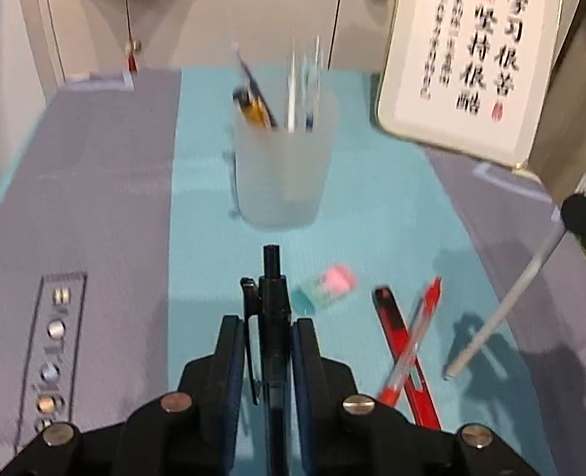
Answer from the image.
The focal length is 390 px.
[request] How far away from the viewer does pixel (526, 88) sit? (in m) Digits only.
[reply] 0.349
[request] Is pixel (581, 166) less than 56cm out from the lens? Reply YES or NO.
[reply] NO
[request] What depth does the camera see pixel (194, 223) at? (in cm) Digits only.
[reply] 29.5
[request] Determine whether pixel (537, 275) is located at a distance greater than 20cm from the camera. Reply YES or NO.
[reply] YES
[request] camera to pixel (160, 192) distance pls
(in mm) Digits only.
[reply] 311
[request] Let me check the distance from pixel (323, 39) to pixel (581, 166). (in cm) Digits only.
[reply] 65.8
